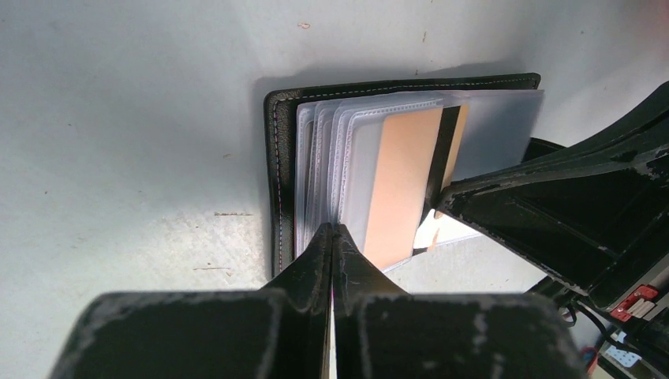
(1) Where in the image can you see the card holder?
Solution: column 277, row 158
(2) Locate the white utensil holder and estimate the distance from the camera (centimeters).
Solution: I can't tell, because I don't see any white utensil holder.
